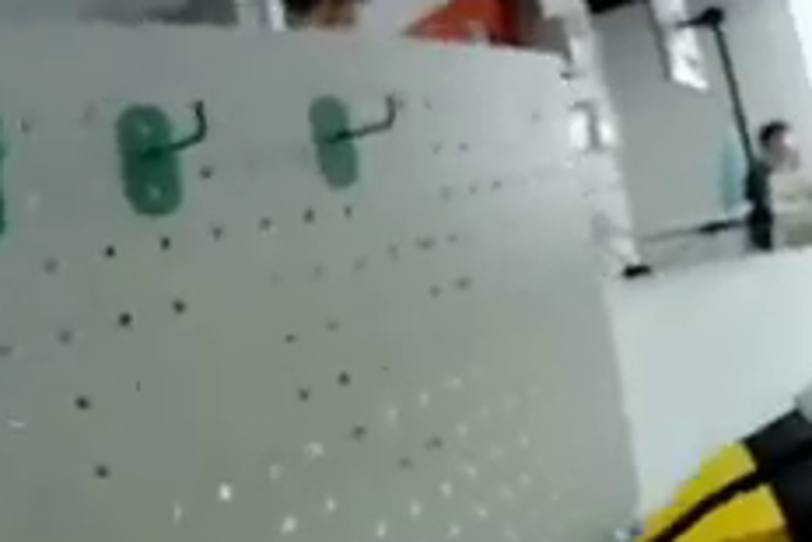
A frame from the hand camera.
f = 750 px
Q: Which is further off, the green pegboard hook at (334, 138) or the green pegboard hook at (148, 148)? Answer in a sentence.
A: It would be the green pegboard hook at (334, 138).
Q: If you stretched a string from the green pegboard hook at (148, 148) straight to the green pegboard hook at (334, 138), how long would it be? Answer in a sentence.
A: I'd say 10.3 cm.
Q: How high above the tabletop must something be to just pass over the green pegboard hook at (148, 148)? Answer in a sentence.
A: It reaches 33.4 cm.
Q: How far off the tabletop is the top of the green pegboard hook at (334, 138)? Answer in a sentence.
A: It reaches 33.1 cm.
